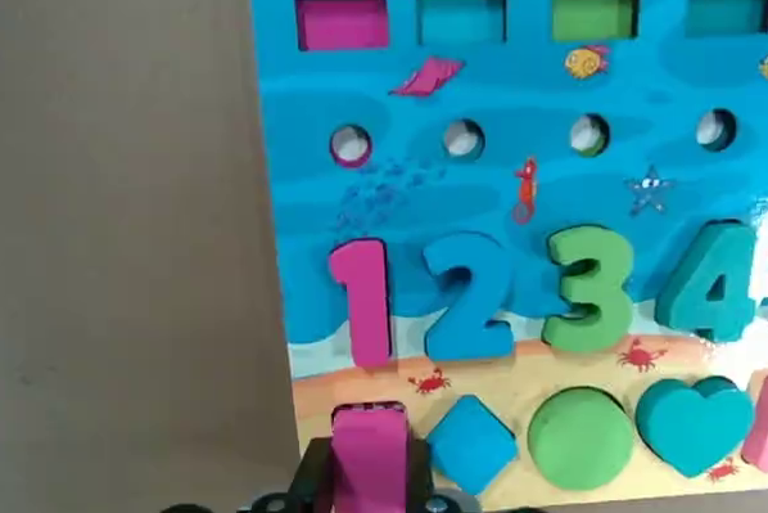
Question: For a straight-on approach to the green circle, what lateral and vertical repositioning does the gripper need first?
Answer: Right by 0.068m; up by 0.005m

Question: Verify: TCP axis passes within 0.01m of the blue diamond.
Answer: No

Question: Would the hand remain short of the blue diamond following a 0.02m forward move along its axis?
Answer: No

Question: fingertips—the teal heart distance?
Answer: Roughly 0.108m

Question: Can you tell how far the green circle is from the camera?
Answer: Roughly 0.166m

